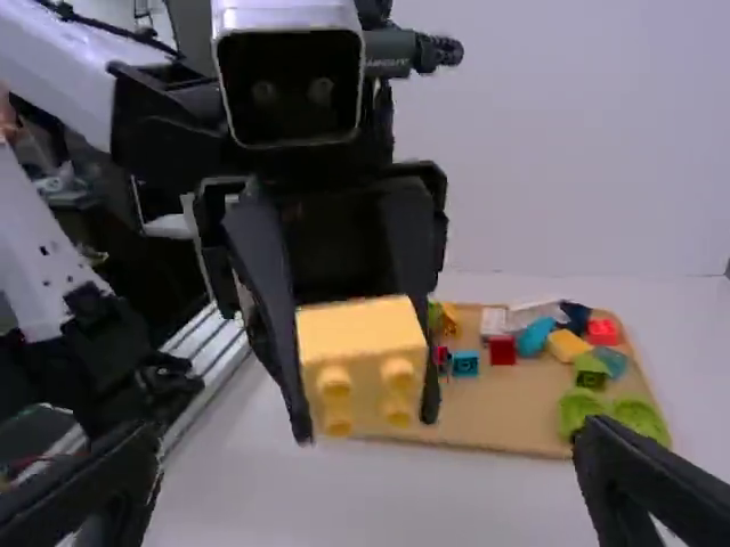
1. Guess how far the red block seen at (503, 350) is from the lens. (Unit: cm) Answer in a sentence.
The estimated depth of the red block seen at (503, 350) from the camera is 56.2 centimetres.
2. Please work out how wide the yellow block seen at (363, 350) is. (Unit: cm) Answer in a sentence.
Width-wise, the yellow block seen at (363, 350) comes in at 3.2 centimetres.
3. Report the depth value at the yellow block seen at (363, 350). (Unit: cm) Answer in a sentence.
The camera is separated from the yellow block seen at (363, 350) by 11.2 centimetres.
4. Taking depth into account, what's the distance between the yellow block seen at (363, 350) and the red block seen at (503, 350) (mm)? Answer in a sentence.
In the real scene, the yellow block seen at (363, 350) and the red block seen at (503, 350) are separated by 487 millimetres, point to point.
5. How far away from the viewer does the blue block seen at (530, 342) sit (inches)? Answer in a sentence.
In camera coordinates, the blue block seen at (530, 342) has a depth of 22.1 inches.
